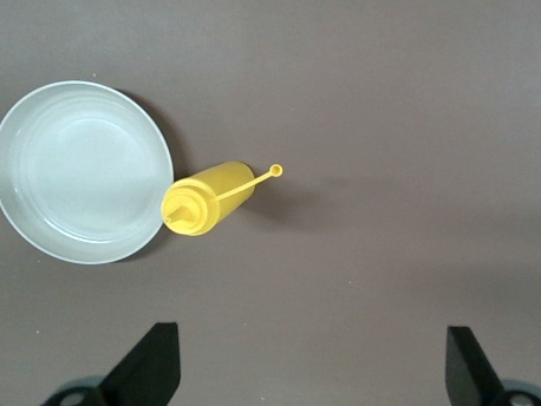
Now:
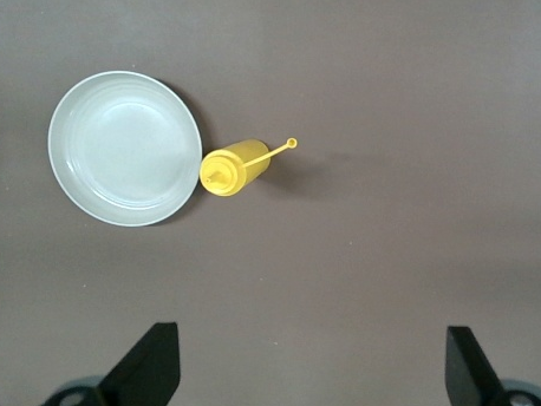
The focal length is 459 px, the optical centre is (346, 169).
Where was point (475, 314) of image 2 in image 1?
[497, 366]
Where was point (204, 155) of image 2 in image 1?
[173, 182]
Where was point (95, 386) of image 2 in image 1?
on the gripper
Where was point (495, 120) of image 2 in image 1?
[521, 139]
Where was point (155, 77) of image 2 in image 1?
[118, 88]
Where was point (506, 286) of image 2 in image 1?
[533, 333]
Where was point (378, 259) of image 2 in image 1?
[383, 301]
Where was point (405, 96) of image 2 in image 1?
[415, 110]
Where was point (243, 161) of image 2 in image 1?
[216, 193]
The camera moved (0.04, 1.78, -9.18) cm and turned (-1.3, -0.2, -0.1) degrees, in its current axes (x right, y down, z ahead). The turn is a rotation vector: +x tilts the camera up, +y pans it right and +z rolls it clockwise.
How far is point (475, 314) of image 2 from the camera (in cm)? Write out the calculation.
In image 1: (497, 366)
Lens distortion: small
With the camera's turn undone = (497, 366) rotated by (1.3, 0.2, 0.1) degrees = (497, 354)
Disparity in y = 354 - 314 = 40 px
Pixels from centre = 354 - 169 = 185 px
Depth = (focal length × move down - pixels from centre × move ahead) / disparity = (459 × 1.78 - 185 × (-9.18)) / 40 = (817.02 - (-1698.3)) / 40 = 2515.32 / 40 = 62.9 cm
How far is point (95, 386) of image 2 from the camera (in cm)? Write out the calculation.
In image 1: it moves with the camera, so can't triangulate
Depth by eye ≈ 11.3 cm
